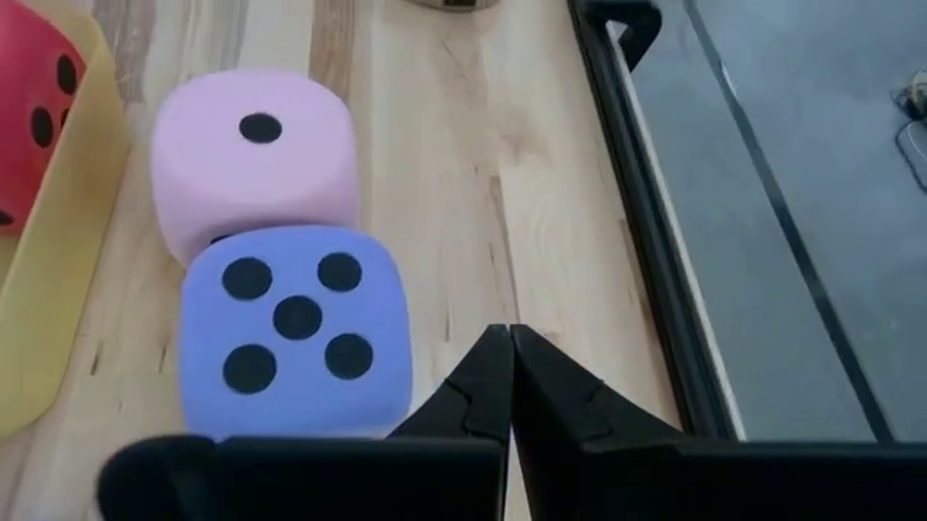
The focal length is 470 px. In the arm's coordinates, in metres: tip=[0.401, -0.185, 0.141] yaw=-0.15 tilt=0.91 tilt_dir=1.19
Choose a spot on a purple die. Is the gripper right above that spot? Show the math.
Purple die: pixel (297, 333)
Where the gripper would land: (400, 439)
Gap right in the image: about -0.052 m
Gap up in the image: about 0.022 m
Image right, in the arm's axes = (cos(yaw), sin(yaw)) = (cos(-0.15), sin(-0.15)) = (0.989, -0.149)
Image up, in the arm's axes = (-sin(yaw), cos(yaw)) = (0.149, 0.989)
Move = gap right * image right + gap up * image up = -0.052 * (0.989, -0.149) + 0.022 * (0.149, 0.989) = (-0.048, 0.030) m
Target = tip + move = (0.401, -0.185) + (-0.048, 0.030) = (0.353, -0.155) m
Distance to move = sqrt((-0.048)^2 + 0.030^2) = 0.057 m
Lined up (within 0.02 m)? 0.057 >= 0.02, so no
